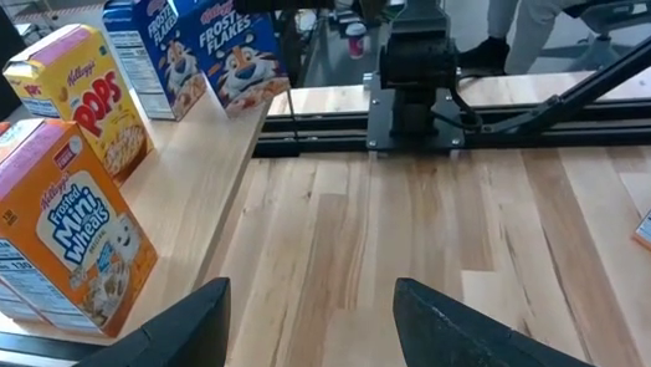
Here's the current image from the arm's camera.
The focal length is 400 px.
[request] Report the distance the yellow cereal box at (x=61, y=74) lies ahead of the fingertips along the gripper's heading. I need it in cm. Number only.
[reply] 22.8
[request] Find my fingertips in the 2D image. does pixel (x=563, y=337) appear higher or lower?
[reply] lower
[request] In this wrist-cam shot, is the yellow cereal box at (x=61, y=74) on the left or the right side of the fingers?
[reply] left
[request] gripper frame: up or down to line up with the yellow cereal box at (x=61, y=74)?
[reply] up
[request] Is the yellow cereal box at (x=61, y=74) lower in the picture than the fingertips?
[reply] no
